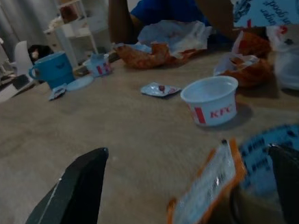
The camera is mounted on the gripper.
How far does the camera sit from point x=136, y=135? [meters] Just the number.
0.359
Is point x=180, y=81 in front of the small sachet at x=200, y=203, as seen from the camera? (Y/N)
N.
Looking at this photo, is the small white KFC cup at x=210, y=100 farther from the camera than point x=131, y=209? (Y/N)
Y.
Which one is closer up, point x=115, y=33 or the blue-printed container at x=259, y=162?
blue-printed container at x=259, y=162
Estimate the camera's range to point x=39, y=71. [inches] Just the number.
28.0
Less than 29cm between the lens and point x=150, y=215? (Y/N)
Y.
